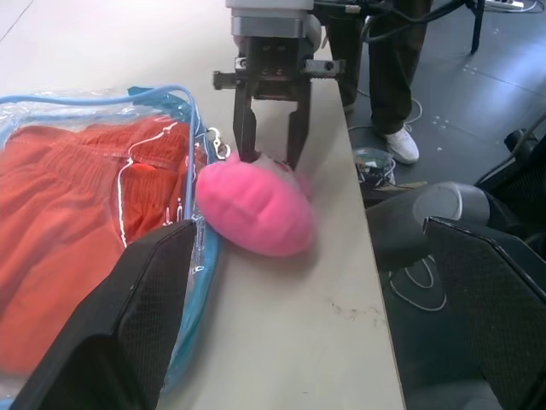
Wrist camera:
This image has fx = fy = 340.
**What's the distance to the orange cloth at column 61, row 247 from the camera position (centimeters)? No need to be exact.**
Close to 23 centimeters.

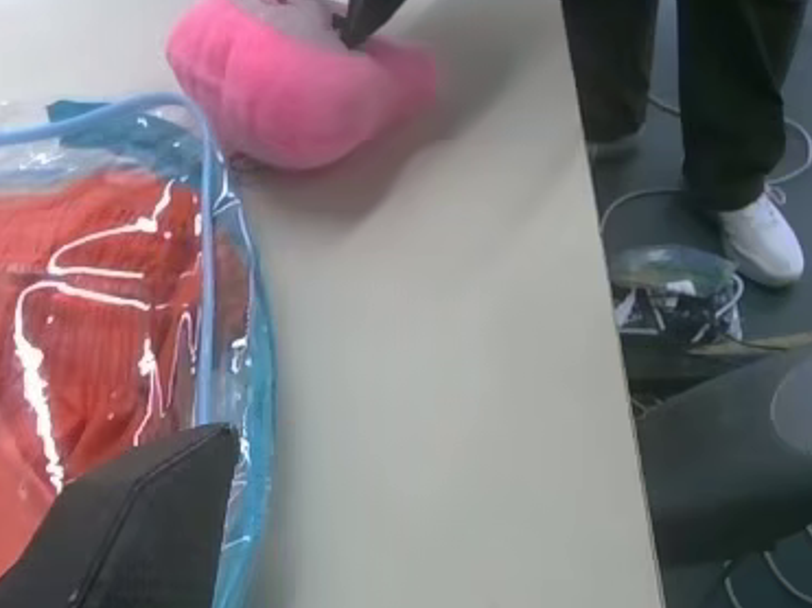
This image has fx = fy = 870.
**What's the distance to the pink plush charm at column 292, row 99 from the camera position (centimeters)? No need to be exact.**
Close to 29 centimeters.

